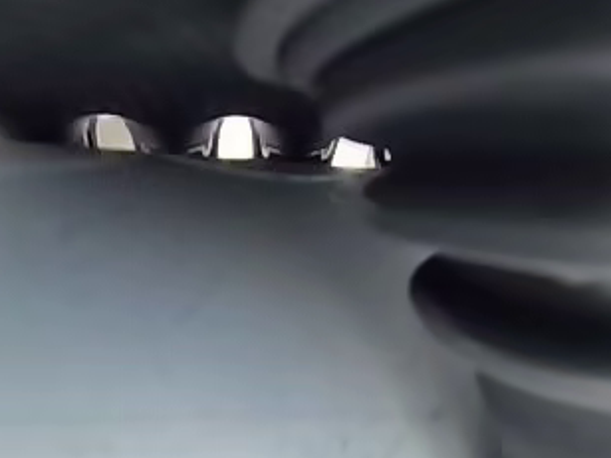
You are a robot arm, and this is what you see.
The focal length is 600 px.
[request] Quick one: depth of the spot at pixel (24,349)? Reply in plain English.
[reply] Depth: 0.069 metres.
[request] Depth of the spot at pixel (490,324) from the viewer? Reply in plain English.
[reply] It's 0.063 metres away.
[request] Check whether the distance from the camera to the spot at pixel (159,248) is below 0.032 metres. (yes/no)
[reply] No.
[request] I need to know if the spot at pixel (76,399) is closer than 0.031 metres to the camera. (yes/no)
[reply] No.
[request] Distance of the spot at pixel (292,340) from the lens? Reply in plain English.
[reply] It's roughly 0.076 metres from the lens.
